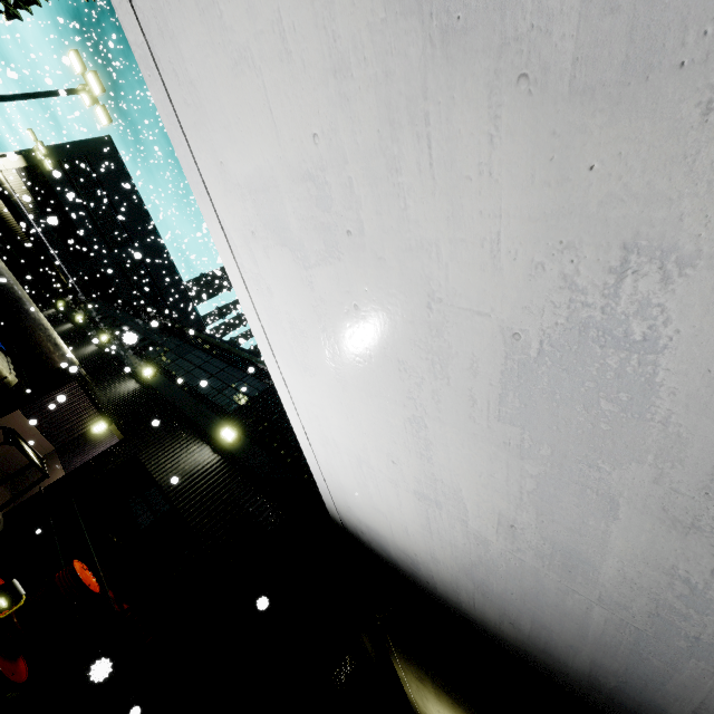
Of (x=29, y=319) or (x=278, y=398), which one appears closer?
(x=278, y=398)

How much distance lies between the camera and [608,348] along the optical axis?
4.61 ft

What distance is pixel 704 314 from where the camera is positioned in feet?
3.77

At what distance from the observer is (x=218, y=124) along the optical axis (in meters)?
2.33

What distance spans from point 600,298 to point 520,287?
295mm

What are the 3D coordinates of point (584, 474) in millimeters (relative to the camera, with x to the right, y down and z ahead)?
(1150, 596, 1808)

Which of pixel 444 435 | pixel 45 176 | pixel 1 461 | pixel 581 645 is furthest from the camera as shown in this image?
pixel 45 176

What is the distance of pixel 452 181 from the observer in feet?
4.85

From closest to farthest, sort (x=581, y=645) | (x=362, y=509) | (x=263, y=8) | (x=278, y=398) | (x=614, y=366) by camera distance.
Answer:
1. (x=614, y=366)
2. (x=263, y=8)
3. (x=581, y=645)
4. (x=362, y=509)
5. (x=278, y=398)

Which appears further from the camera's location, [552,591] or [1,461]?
[1,461]

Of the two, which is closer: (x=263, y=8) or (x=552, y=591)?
(x=263, y=8)

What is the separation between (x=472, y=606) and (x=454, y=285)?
11.5ft

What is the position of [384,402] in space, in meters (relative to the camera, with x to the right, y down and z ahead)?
(0.21, 0.34, 2.72)

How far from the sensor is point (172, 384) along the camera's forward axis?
11727 mm

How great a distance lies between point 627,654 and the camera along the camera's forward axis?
2.33 m

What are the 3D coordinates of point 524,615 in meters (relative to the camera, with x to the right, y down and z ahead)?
(1.40, 2.15, 2.97)

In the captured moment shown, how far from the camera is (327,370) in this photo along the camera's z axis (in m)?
3.08

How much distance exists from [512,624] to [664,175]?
12.1ft

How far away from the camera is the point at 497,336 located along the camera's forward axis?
1.73 m

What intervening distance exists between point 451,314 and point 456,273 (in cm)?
23

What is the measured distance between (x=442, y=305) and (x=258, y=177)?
1493 millimetres

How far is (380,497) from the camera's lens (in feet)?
12.2

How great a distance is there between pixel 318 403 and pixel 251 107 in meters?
2.43
